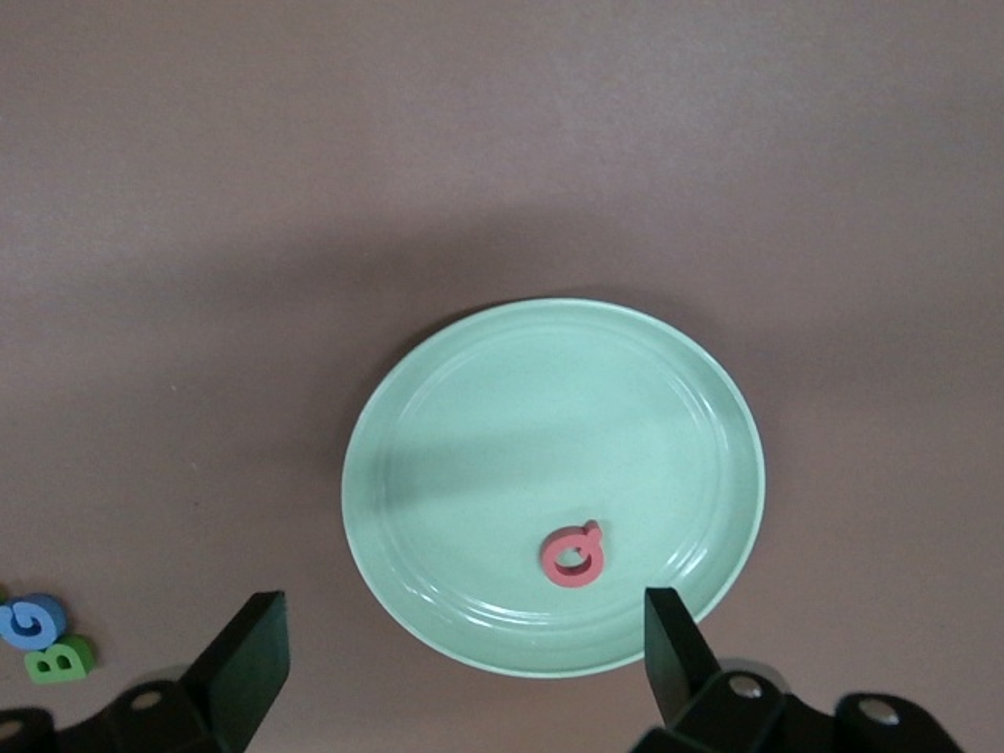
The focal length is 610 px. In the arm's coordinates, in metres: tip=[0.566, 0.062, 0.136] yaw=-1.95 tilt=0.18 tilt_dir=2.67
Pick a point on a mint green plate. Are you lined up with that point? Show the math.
Mint green plate: at (518, 424)
Where the gripper would land: (484, 422)
Gap right in the image ~ 0.016 m
Gap up in the image ~ -0.001 m
Image right, in the arm's axes = (cos(yaw), sin(yaw)) = (cos(-1.95), sin(-1.95)) = (-0.370, -0.929)
Image up, in the arm's axes = (-sin(yaw), cos(yaw)) = (0.929, -0.370)
Move = gap right * image right + gap up * image up = 0.016 * (-0.370, -0.929) + (-0.001) * (0.929, -0.370) = (-0.007, -0.014) m
New position = tip + move = (0.566, 0.062) + (-0.007, -0.014) = (0.559, 0.048) m
Distance to move = sqrt((-0.007)**2 + (-0.014)**2) = 0.016 m
Lined up (within 0.02 m)? 0.016 < 0.02, so yes
